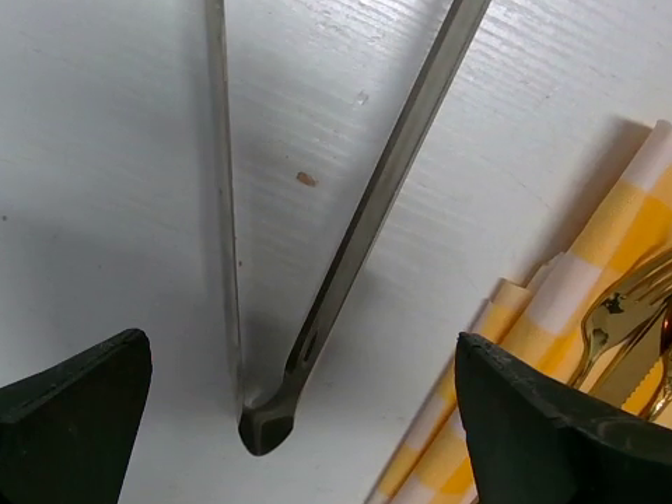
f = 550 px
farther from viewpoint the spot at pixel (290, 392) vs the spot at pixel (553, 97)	the spot at pixel (290, 392)
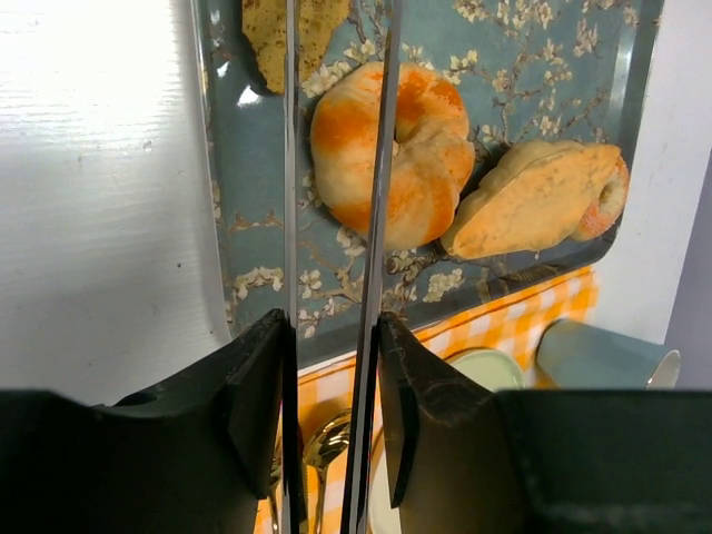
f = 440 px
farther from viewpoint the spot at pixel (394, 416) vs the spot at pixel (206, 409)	the spot at pixel (394, 416)
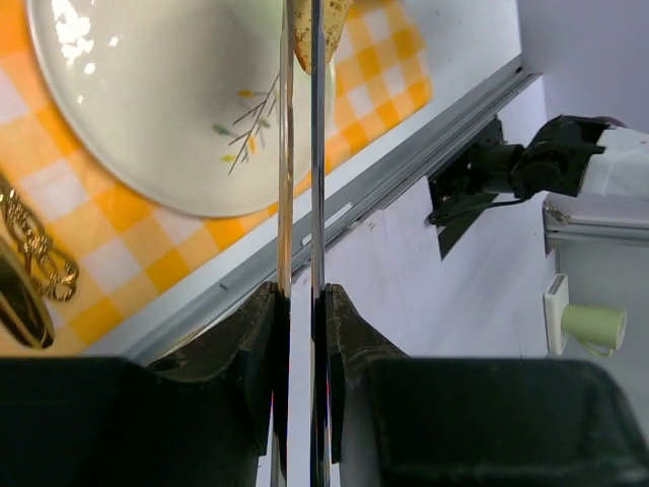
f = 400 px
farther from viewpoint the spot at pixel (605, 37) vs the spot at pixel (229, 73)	the spot at pixel (605, 37)
